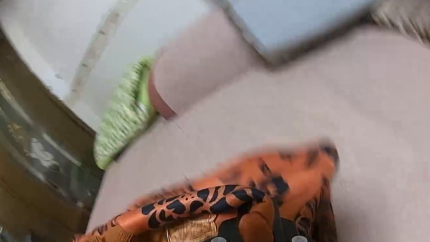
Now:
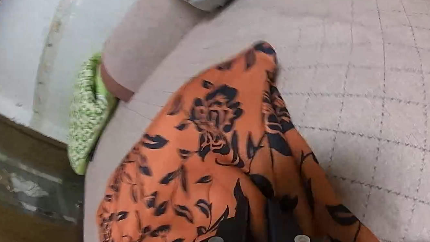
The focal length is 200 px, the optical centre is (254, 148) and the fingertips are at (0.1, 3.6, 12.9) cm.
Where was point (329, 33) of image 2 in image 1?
[395, 152]
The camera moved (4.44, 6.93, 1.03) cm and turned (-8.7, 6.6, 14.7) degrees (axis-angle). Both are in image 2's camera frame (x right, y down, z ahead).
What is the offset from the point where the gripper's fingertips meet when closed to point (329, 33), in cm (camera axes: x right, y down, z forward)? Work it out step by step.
Match in image 1: (395, 152)
Lens distortion: too large to triangulate
Estimated depth ≈ 19.0 cm
Right of the camera ≈ 8.6 cm
Down from the camera ≈ -13.2 cm
Offset = (right, down, depth) − fingertips = (8.6, -13.2, 19.0) − (0.1, 3.6, 12.9) = (8.5, -16.8, 6.1) cm
Between the fingers? no
